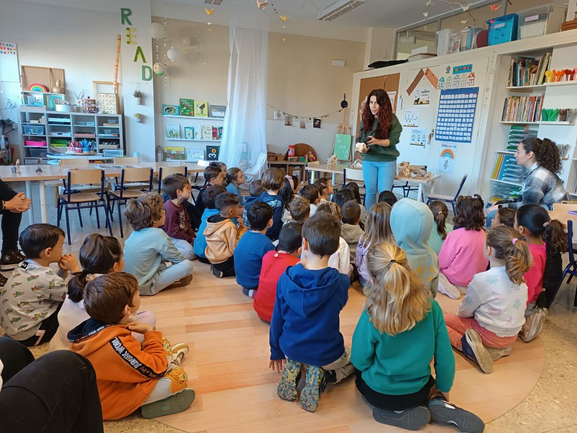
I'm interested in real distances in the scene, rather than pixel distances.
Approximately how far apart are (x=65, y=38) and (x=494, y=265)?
24.8 feet

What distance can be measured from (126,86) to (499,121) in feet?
20.2

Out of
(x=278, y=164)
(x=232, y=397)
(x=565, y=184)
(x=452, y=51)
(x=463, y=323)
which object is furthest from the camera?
(x=278, y=164)

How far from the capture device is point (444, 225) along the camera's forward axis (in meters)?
3.06

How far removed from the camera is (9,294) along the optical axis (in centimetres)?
193

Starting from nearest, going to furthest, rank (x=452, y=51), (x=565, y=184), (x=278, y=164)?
(x=565, y=184)
(x=452, y=51)
(x=278, y=164)

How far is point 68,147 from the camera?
21.8 feet

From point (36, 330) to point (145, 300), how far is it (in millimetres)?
721

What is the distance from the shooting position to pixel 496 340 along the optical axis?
6.86ft

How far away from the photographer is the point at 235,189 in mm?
4086

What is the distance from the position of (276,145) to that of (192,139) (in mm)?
1777

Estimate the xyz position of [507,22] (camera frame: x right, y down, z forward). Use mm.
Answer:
(2894, -2563, 5125)

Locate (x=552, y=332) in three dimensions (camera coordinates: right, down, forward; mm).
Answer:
(1715, 751, 2518)

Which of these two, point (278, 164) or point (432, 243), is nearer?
point (432, 243)

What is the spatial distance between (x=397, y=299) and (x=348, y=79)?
312 inches

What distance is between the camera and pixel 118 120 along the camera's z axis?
703 cm

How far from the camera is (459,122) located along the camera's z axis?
19.5 ft

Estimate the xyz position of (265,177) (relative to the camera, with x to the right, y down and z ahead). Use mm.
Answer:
(-209, -354, 3543)

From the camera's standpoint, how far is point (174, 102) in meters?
7.49

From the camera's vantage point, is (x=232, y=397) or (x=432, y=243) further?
(x=432, y=243)

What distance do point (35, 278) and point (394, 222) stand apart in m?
1.87

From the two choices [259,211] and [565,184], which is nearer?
[259,211]

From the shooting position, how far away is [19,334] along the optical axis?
1.97m
